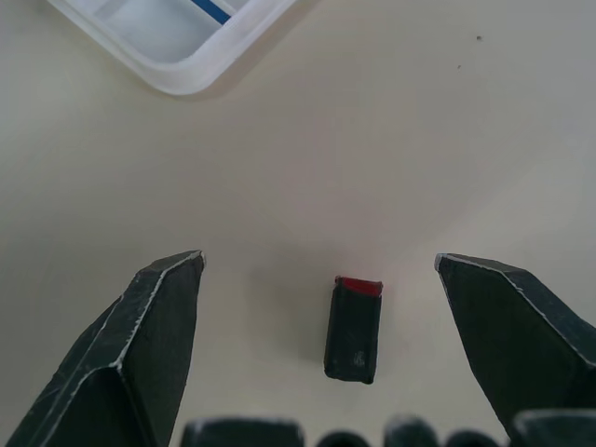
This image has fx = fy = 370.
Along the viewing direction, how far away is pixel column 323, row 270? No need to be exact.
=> 13 cm.
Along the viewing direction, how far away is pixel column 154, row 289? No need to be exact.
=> 7 cm.
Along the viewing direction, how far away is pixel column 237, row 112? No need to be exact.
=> 14 cm.
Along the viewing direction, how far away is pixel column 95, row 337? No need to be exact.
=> 6 cm.
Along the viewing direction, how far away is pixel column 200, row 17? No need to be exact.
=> 15 cm.
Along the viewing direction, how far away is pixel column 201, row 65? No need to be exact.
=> 14 cm.
